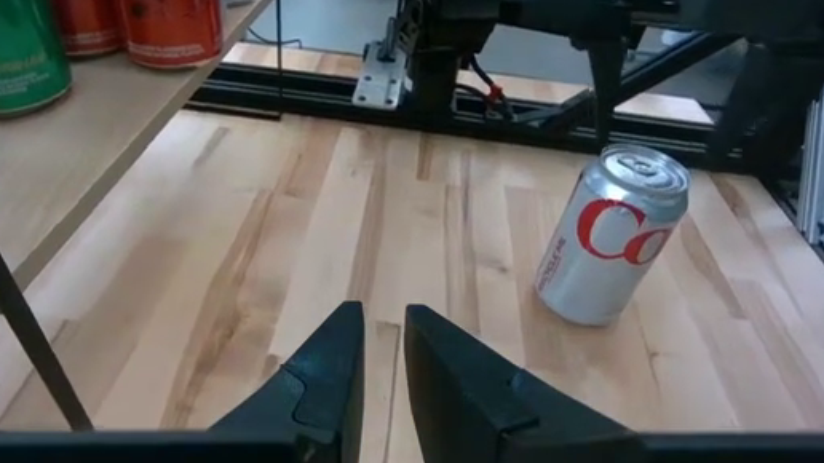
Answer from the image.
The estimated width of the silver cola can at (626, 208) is 6.5 cm.
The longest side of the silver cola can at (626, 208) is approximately 13.1 cm.
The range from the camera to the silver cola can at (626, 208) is 31.3 cm.
